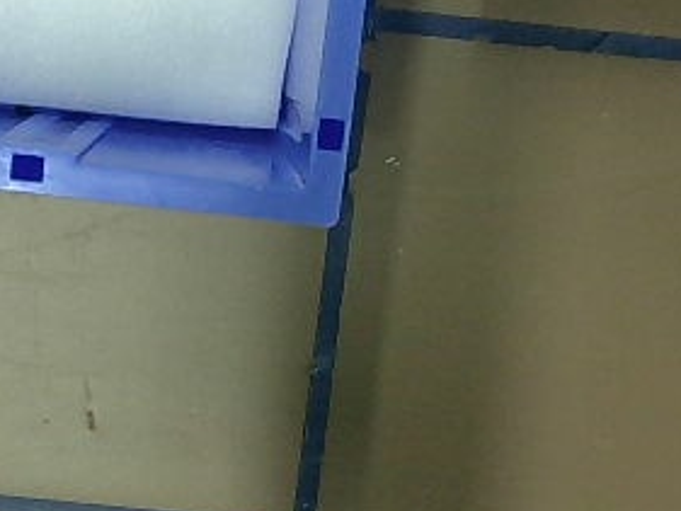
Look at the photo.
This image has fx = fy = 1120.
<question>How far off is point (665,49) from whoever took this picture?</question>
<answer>around 50.6 centimetres</answer>
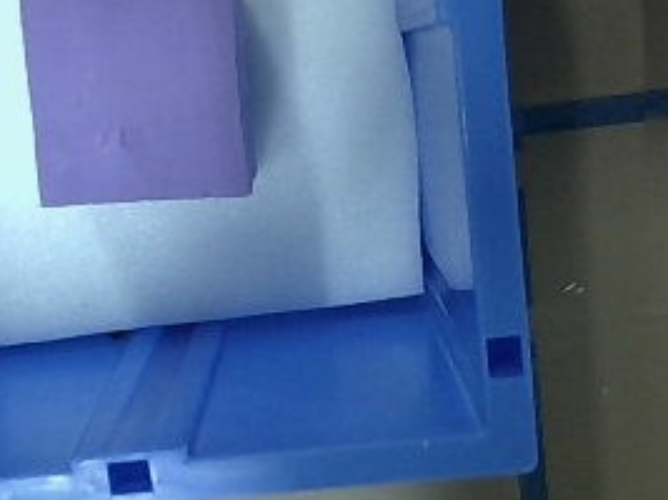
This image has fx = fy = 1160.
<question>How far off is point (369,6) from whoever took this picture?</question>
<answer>around 37.3 centimetres</answer>
